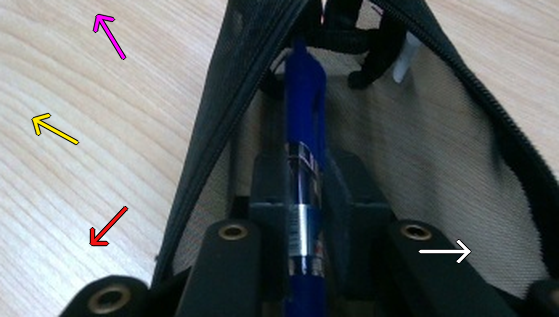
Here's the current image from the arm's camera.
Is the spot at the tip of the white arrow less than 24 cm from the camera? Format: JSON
{"value": true}

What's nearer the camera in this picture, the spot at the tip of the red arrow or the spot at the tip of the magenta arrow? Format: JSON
{"value": "spot at the tip of the red arrow"}

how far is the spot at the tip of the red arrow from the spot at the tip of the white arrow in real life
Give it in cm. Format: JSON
{"value_cm": 15.3}

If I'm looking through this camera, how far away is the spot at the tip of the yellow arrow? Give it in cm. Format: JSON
{"value_cm": 17.0}

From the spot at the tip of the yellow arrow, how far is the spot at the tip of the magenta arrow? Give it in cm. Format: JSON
{"value_cm": 6.7}

